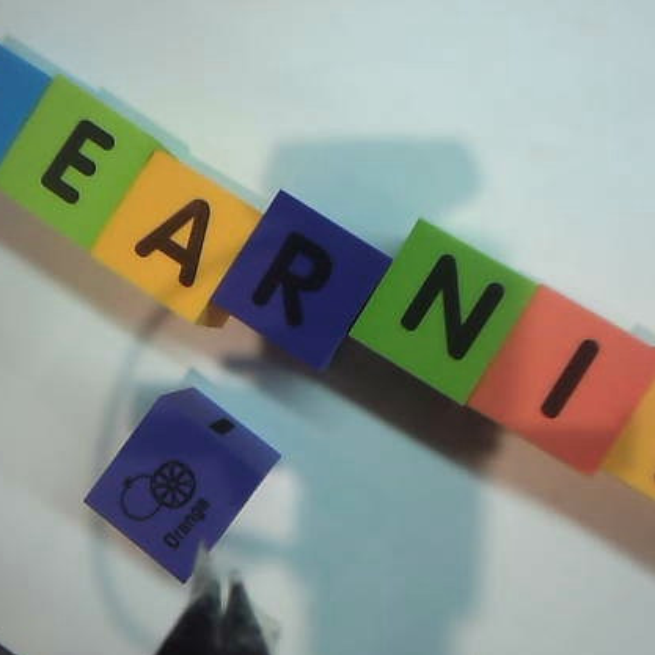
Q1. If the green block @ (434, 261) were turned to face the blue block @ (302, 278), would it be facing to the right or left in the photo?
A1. left

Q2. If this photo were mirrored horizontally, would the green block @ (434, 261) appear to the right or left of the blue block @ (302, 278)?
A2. left

